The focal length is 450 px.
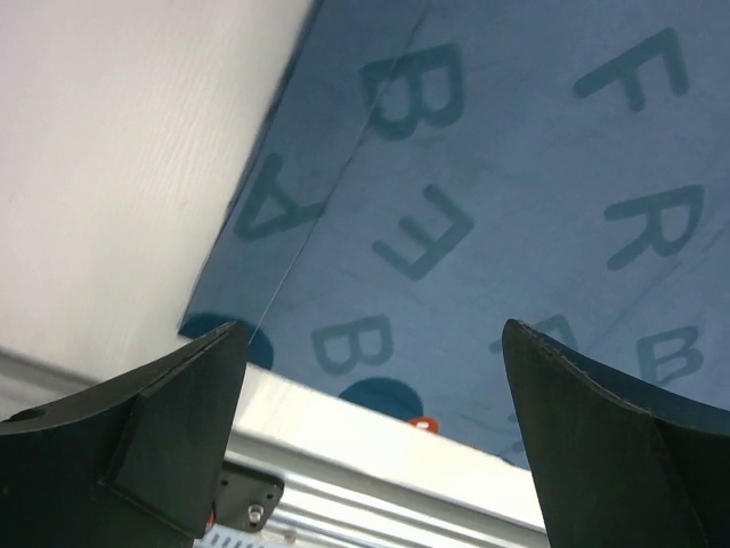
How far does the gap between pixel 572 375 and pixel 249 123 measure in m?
0.222

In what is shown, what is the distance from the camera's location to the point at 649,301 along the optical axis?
1.010ft

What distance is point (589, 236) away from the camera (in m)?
0.287

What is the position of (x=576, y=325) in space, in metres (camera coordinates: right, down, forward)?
(0.147, 0.037, 0.317)

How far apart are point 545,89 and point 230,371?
224 mm

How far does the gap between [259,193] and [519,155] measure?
158 millimetres

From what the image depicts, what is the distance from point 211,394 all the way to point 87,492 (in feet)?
0.163

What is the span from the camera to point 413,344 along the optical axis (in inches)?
12.74

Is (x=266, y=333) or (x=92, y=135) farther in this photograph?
(x=266, y=333)

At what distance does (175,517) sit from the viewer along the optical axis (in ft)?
0.320

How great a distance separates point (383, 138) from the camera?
0.258 metres

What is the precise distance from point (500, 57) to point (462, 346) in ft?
0.624

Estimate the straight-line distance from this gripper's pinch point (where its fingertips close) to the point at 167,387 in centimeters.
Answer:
7.1

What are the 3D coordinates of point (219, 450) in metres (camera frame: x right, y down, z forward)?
(-0.043, 0.049, 0.125)

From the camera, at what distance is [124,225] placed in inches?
11.00

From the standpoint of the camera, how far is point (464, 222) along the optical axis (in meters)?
0.283

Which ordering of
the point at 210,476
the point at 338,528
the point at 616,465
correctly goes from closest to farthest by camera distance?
the point at 616,465 → the point at 210,476 → the point at 338,528

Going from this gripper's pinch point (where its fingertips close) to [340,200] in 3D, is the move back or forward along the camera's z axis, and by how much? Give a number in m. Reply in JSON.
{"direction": "forward", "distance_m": 0.125}

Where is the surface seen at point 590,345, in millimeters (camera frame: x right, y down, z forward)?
(161, 52, 325)

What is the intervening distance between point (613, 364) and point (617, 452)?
292mm

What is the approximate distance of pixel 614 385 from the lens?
0.089 meters

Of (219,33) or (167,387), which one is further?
(219,33)

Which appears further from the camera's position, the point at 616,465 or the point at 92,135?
the point at 92,135

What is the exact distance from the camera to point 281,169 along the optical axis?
0.265m

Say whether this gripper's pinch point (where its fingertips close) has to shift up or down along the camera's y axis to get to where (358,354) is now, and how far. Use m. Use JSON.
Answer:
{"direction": "down", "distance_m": 0.039}

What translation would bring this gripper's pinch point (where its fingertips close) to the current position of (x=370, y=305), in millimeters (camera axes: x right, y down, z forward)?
(-1, 2, 159)

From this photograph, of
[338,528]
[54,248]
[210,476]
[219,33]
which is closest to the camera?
[210,476]
